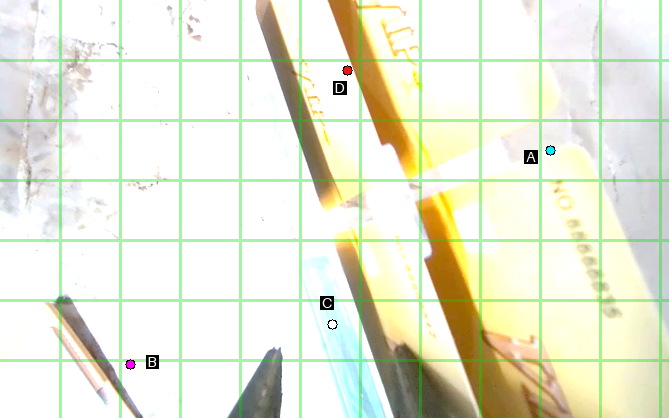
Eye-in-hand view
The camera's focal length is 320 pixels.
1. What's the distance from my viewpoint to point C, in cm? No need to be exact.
around 12 cm
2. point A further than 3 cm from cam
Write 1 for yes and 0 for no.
1
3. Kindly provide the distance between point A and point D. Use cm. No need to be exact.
around 5 cm
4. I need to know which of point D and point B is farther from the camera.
point B
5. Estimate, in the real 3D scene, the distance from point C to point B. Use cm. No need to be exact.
around 14 cm
